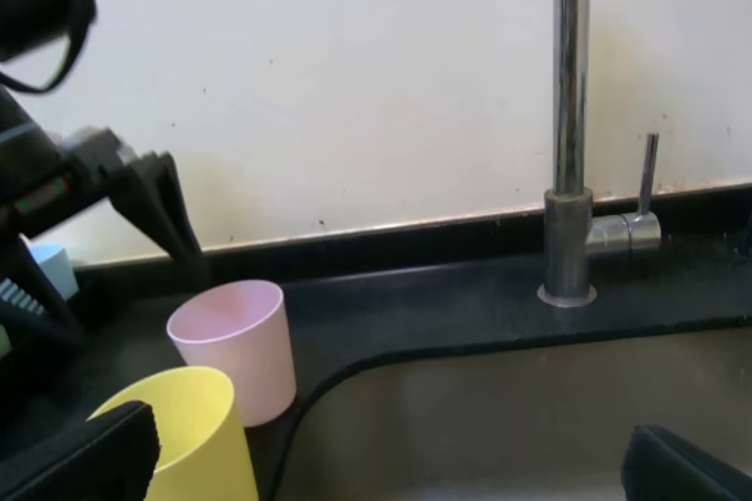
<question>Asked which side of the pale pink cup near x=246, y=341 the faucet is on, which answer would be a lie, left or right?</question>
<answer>left</answer>
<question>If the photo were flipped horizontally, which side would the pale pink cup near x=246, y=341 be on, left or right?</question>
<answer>right</answer>
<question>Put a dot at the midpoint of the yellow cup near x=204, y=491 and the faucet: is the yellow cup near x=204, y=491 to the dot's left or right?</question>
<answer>left</answer>
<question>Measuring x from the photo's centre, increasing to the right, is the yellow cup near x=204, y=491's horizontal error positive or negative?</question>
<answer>negative</answer>
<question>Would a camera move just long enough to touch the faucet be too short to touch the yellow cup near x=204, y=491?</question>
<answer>no</answer>
